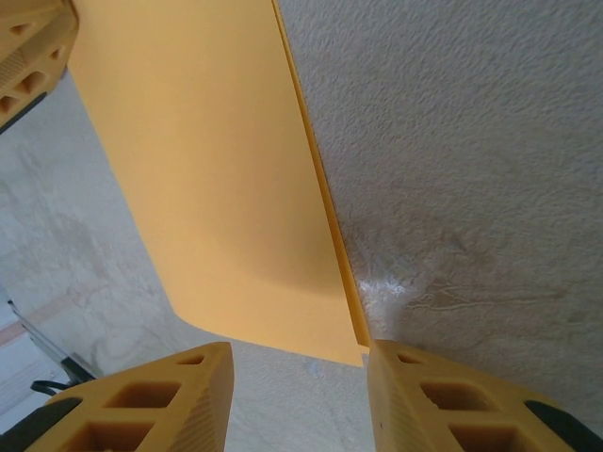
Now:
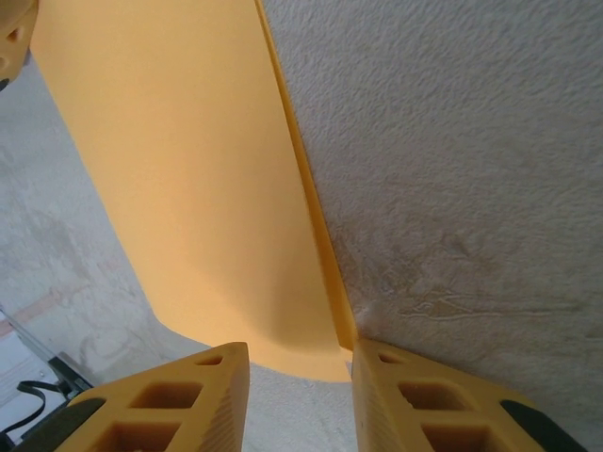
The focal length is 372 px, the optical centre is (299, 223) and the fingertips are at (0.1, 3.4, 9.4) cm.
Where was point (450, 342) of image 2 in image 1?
[450, 330]
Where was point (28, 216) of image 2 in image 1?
[51, 218]
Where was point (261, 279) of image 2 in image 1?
[277, 275]
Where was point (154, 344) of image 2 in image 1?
[170, 341]
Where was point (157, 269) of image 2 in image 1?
[177, 268]
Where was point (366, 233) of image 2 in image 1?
[375, 231]
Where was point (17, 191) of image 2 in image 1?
[41, 195]
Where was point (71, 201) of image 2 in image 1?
[95, 204]
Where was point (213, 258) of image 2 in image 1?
[232, 256]
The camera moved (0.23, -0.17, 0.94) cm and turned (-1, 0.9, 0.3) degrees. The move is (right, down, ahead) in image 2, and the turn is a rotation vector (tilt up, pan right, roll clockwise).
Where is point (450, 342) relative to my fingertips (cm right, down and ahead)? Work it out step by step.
Match in image 1: (450, 330)
Lens distortion: small
Without the rotation = (450, 330) rotated by (1, -0.9, -0.3) degrees = (443, 322)
Parallax in y = 322 − 342 = -20 px
Pixels from centre = 322 − 223 = 99 px
Depth = (focal length × move down − pixels from centre × move ahead) ÷ parallax = (372 × (-0.17) − 99 × 0.94) ÷ (-20) = (-63.24 − 93.06) ÷ (-20) = -156.3 ÷ (-20) = 7.8 cm
Right of the camera = (x − centre x) × depth ÷ focal length = (450 − 299) × 7.8 ÷ 372 = 3.2 cm
Down from the camera = (y − centre y) × depth ÷ focal length = (342 − 223) × 7.8 ÷ 372 = 2.5 cm
From the fingertips = (right, down, depth) − fingertips = (3.2, 2.5, 7.8) − (0.1, 3.4, 9.4) = (3.1, -0.9, -1.6) cm
Would the fingertips close on that exact spot? maybe
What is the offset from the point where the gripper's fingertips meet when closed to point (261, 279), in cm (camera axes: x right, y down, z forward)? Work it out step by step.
Match in image 1: (277, 275)
Lens distortion: small, but the point shifts too little to triangulate reliably
Depth by eye ≈ 10.3 cm
Right of the camera = (x − centre x) × depth ÷ focal length = (261 − 299) × 10.3 ÷ 372 = -1.1 cm
Down from the camera = (y − centre y) × depth ÷ focal length = (279 − 223) × 10.3 ÷ 372 = 1.6 cm
From the fingertips = (right, down, depth) − fingertips = (-1.1, 1.6, 10.3) − (0.1, 3.4, 9.4) = (-1.2, -1.8, 0.9) cm
Would the fingertips close on that exact spot? no
